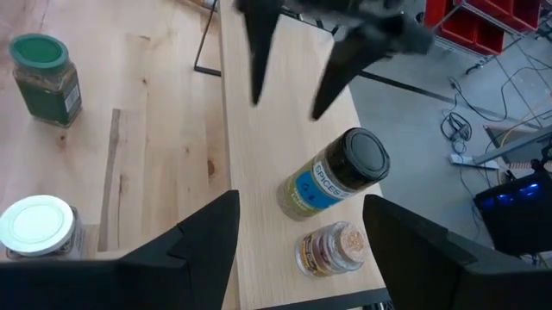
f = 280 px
Input: Which side edge of the image is the white-lid jar near (x=40, y=229) not close to, right or left?
A. right B. left
Output: A
Input: Picture this frame reflected across its horizontal center line. On which side of the green lid, left or right, does the dark-lidded spice jar near (x=348, y=167) land?
A. right B. left
Output: A
Input: From the camera's view, which side of the green lid faces away from the dark-lidded spice jar near (x=348, y=167), left or right, so a sideways reach there won't hit the dark-lidded spice jar near (x=348, y=167)?
A. left B. right
Output: A
Input: If you pan a magnifier upward starting at the photo's bottom edge, which of the white-lid jar near (x=40, y=229) or the green lid does it pass over first?
A. the white-lid jar B. the green lid
Output: A
Input: A curtain is raised over the photo from its bottom edge. Which of the white-lid jar near (x=40, y=229) or the green lid gets covered first?
A. the white-lid jar B. the green lid
Output: A
